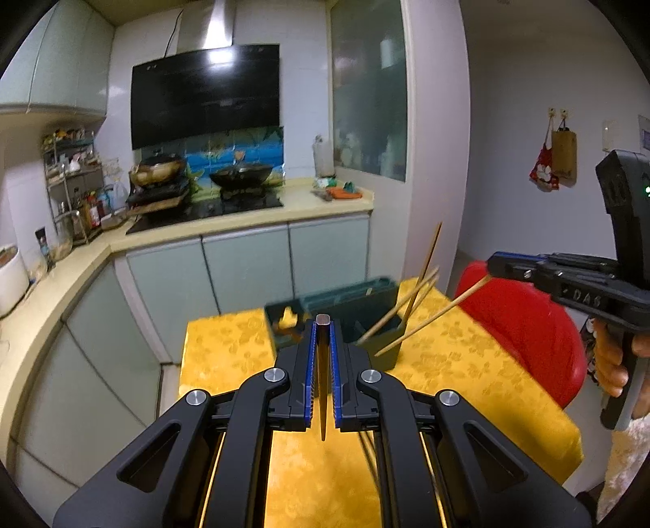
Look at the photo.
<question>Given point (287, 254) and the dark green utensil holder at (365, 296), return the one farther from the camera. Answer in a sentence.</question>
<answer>Between point (287, 254) and the dark green utensil holder at (365, 296), the one lying at greater depth is point (287, 254).</answer>
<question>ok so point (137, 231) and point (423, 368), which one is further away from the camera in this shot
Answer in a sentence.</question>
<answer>Comparing how far point (137, 231) and point (423, 368) are from the camera, the farther is point (137, 231).</answer>
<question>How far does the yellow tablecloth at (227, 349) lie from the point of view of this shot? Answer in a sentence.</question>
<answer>The yellow tablecloth at (227, 349) lies at roughly 0.470 meters from the camera.</answer>
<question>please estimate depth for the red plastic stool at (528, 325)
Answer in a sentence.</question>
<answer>The photo places the red plastic stool at (528, 325) at a depth of 0.660 meters.</answer>
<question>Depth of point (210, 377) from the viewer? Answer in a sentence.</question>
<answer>Point (210, 377) is at a depth of 0.402 meters.</answer>
